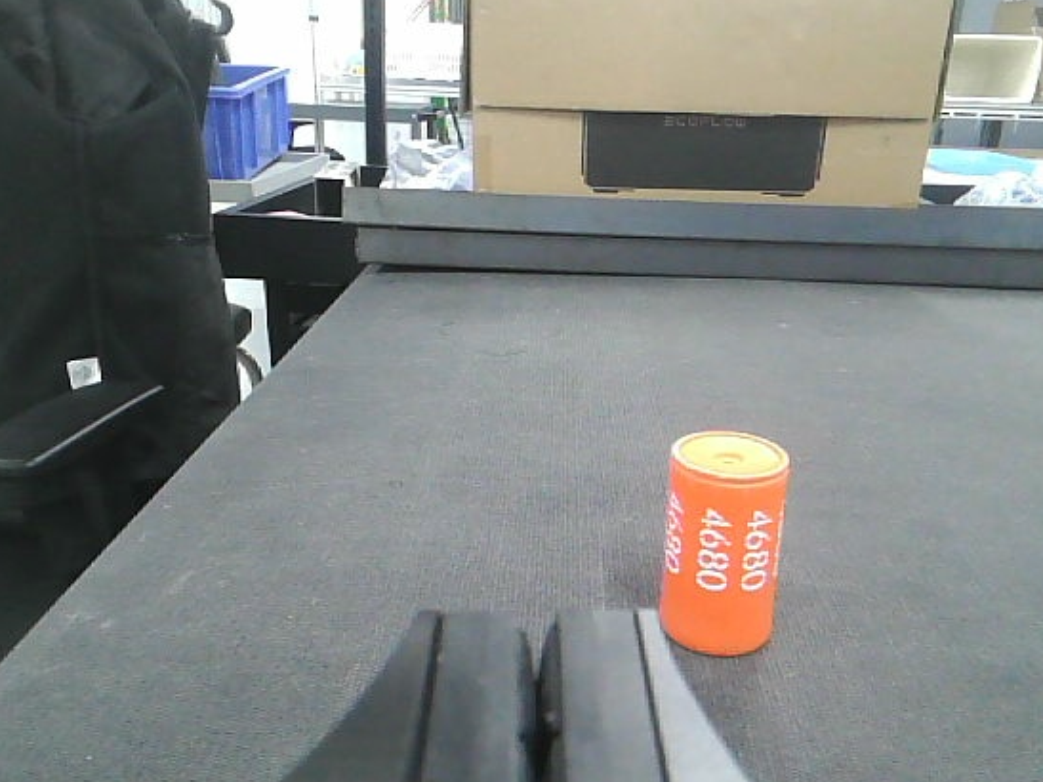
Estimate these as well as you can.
The real width of the orange cylinder is roughly 0.04 m.
Of the black chair and the orange cylinder, the more distant from the viewpoint is the black chair.
The real-world length of the orange cylinder comes to approximately 0.09 m.
